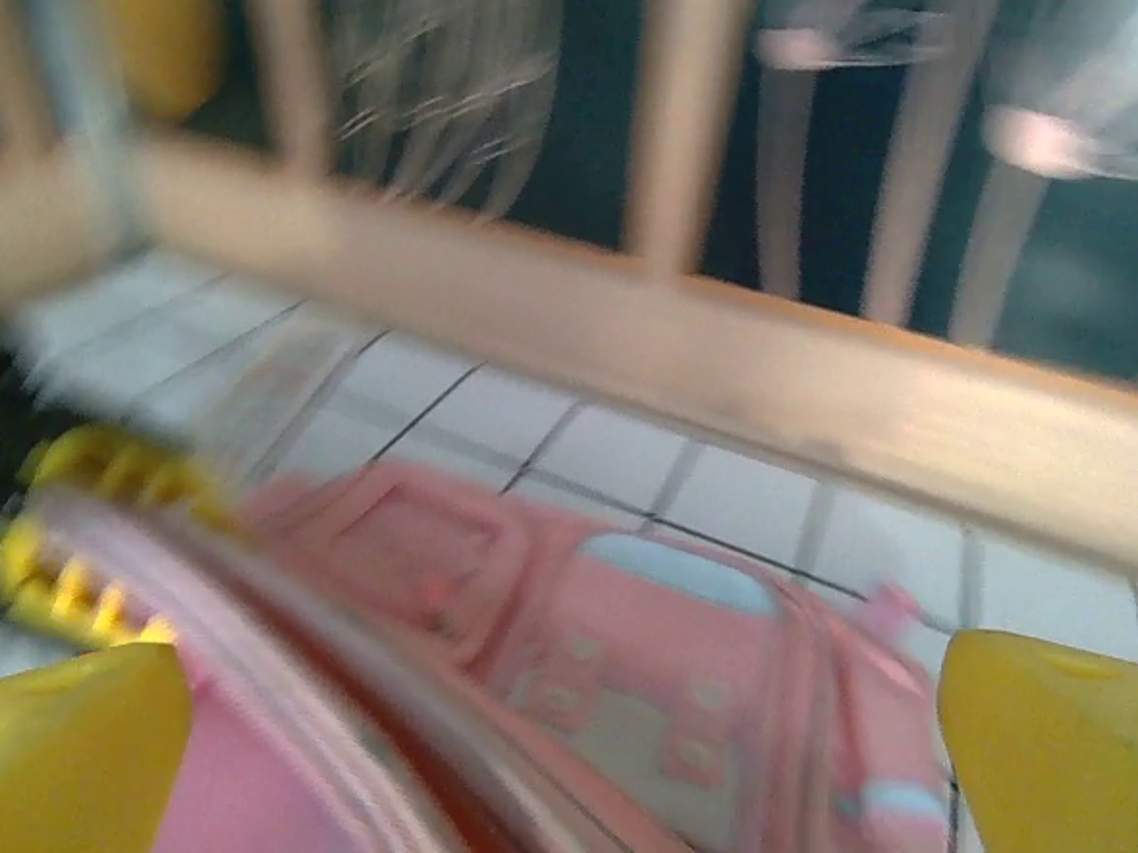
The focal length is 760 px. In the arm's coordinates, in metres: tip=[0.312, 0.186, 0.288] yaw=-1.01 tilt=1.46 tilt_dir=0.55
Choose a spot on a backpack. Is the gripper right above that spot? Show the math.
Backpack: pixel (697, 660)
Where the gripper would land: below the picture
Gap right in the picture ≈ 0.095 m
Gap up in the picture ≈ 0.183 m
Picture right, in the arm's axes = (cos(yaw), sin(yaw)) = (cos(-1.01), sin(-1.01)) = (0.532, -0.847)
Picture up, in the arm's axes = (-sin(yaw), cos(yaw)) = (0.847, 0.532)
Move = gap right × picture right + gap up × picture up = 0.095 × (0.532, -0.847) + 0.183 × (0.847, 0.532) = (0.206, 0.017) m
New position = tip + move = (0.312, 0.186) + (0.206, 0.017) = (0.518, 0.203) m
Distance to move = √(0.206² + 0.017²) = 0.207 m
Lined up (within 0.02 m)? 0.207 ≥ 0.02, so no
